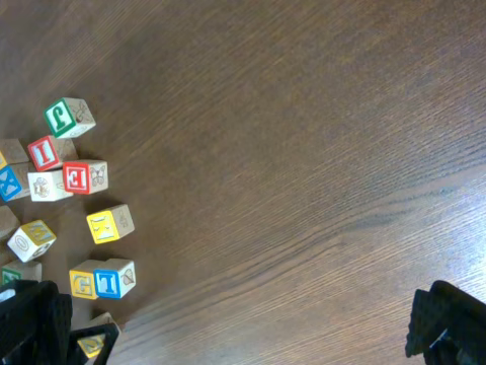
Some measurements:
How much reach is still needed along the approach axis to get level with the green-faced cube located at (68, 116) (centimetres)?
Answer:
23.9 centimetres.
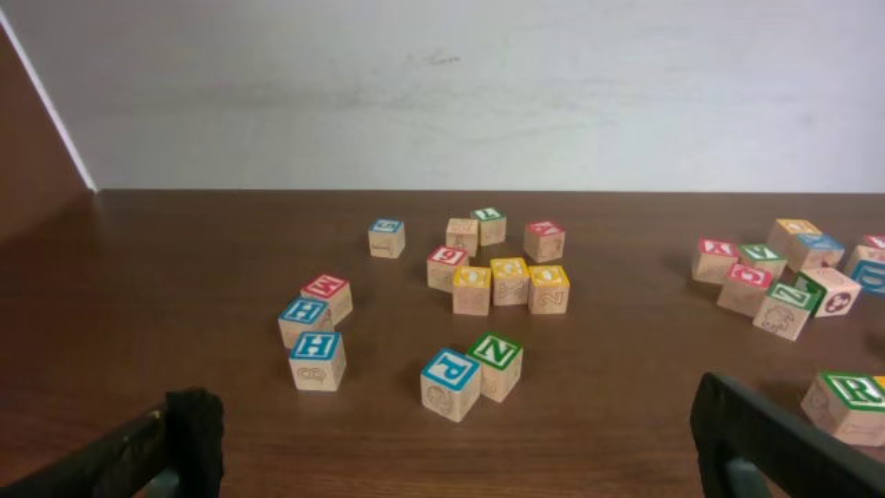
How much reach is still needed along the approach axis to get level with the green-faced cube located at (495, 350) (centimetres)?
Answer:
17.6 centimetres.
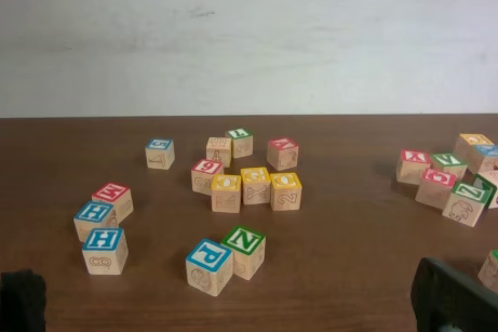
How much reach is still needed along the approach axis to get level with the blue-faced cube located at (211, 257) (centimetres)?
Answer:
15.6 centimetres.
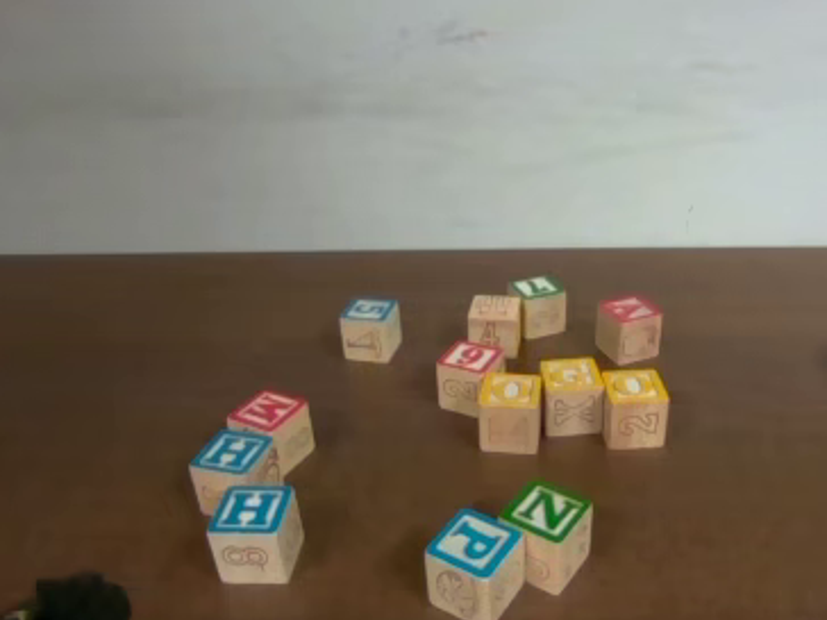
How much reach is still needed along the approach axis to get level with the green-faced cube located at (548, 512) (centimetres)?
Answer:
17.6 centimetres.
